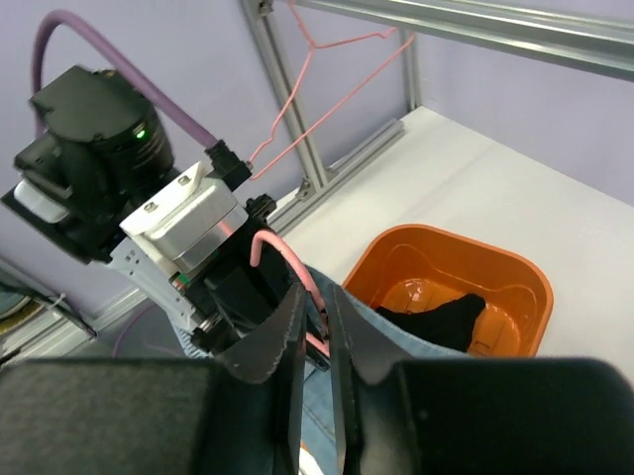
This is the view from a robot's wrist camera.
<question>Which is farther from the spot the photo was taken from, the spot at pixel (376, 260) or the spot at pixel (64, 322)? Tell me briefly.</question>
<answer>The spot at pixel (64, 322) is the more distant one.</answer>
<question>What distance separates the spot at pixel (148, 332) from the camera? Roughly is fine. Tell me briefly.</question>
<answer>The camera is 85 cm from the spot at pixel (148, 332).</answer>
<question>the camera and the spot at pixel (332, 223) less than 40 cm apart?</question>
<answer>Nope.</answer>
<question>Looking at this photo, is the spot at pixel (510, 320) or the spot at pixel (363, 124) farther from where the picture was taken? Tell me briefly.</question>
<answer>The spot at pixel (363, 124) is the more distant one.</answer>
